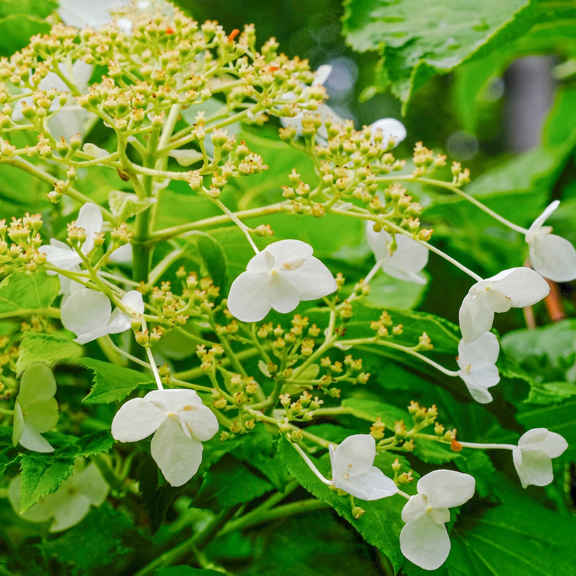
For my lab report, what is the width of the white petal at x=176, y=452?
1.7 centimetres
